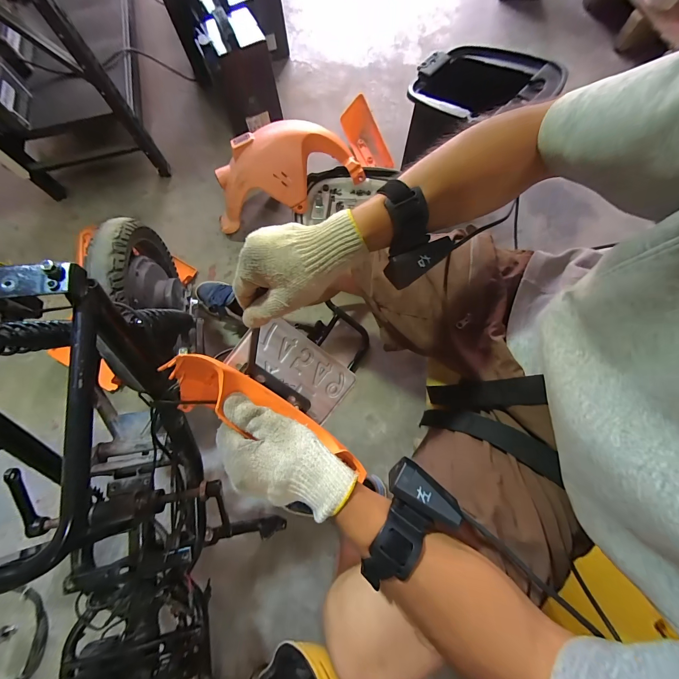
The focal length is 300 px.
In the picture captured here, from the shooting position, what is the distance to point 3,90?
2.602ft

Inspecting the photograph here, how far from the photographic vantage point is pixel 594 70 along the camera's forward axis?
1263mm

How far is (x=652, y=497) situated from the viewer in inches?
7.64

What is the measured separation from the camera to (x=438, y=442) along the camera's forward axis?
433mm

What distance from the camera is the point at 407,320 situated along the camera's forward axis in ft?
1.46

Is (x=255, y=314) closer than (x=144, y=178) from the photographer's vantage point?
Yes

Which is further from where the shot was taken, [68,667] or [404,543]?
[68,667]

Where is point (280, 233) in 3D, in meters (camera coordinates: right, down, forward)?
(-0.055, -0.098, 0.276)

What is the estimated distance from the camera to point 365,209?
263 mm

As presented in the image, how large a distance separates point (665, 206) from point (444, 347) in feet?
0.84

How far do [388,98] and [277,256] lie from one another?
45.88 inches

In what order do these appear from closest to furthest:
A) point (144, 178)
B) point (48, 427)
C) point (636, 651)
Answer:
1. point (636, 651)
2. point (48, 427)
3. point (144, 178)

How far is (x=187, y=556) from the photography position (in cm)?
49.5

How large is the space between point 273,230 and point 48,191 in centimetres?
115.4

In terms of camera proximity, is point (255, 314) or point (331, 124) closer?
point (255, 314)

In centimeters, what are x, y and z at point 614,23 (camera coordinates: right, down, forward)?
(114.5, -131.7, 123.5)

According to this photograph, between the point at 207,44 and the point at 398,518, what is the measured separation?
111.9cm

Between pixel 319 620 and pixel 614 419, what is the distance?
2.331 ft

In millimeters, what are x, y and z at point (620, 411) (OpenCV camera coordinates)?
(233, 59, 245)

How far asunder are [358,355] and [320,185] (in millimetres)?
499

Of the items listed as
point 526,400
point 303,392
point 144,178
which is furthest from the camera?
point 144,178

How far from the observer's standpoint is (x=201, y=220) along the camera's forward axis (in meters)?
0.93

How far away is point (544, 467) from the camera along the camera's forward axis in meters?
0.34
